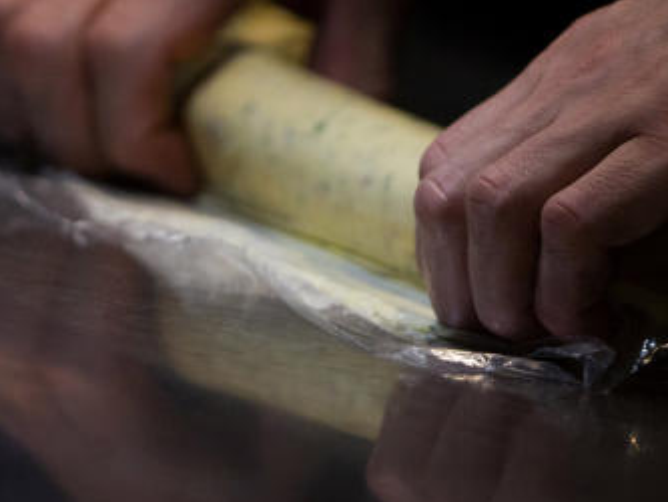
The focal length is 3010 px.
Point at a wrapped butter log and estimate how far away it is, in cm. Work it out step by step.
Location: (305, 145)
Edges: (217, 61), (420, 272)
Span in pixels = √((420 − 217)² + (272 − 61)²) = 293 px
True span ≈ 6.3 cm
Depth = focal length × true span / span in pixels = 3010 × 6.3 / 293 = 64.7 cm
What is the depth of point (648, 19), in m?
0.56
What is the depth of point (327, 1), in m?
0.73
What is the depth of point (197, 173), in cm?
69.3
